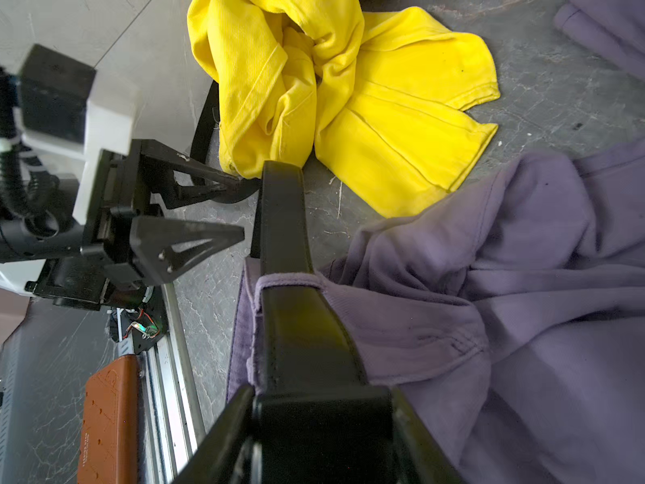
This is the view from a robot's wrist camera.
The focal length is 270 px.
[request] How far into the scene is the point at 346,173, counting from the camera in inches? Round it.
[reply] 14 inches.
[request] Camera distance of the point at 77,119 in inches? Round it.
[reply] 6 inches.
[request] Camera distance of the point at 639,260 in inches? Round it.
[reply] 8 inches.
[request] How far away from the viewer does the point at 400,23 sit in inches? Round it.
[reply] 15 inches.
[request] Camera-to-point at 157,267 range in inches? Round it.
[reply] 8 inches.
[request] From the camera, how far is the point at 171,305 in inches? Round it.
[reply] 18 inches.
[request] Where along the depth axis is the point at 211,284, counting from the camera in inches? Round it.
[reply] 17 inches.
[request] For the log: distance between the point at 346,173 and the point at 171,305 in inches? Round it.
[reply] 14 inches.
